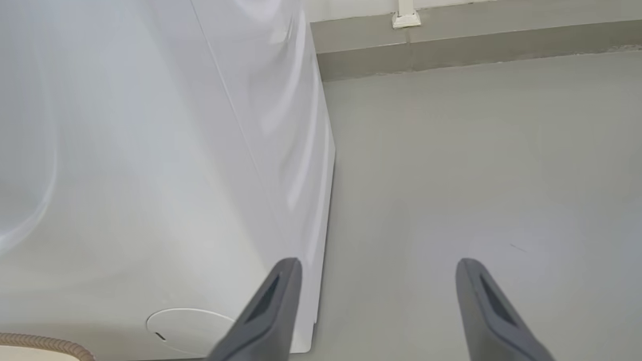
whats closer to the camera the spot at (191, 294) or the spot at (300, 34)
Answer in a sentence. Depth-wise, of the spot at (191, 294) and the spot at (300, 34), the nearer is the spot at (191, 294).
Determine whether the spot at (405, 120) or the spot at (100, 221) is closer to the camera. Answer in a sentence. Of the spot at (405, 120) and the spot at (100, 221), the lower depth value goes to the spot at (100, 221).
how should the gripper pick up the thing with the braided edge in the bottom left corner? move over so more of it is in view, then grip the braided rim gently and lift it slowly, keeping it level.
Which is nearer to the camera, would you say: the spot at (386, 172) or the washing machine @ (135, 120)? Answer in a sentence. Of the two, the spot at (386, 172) and the washing machine @ (135, 120), the one nearest the camera is the washing machine @ (135, 120).
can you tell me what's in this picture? a white washing machine stands on a plain grey floor, with a bit of a cream item with a braided brown rim at the bottom left and two dark gripper fingers at the bottom edge.
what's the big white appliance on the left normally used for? it's normally used for washing clothes and other laundry.
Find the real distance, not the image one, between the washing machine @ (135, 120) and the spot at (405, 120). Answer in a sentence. The washing machine @ (135, 120) and the spot at (405, 120) are 59.5 cm apart.
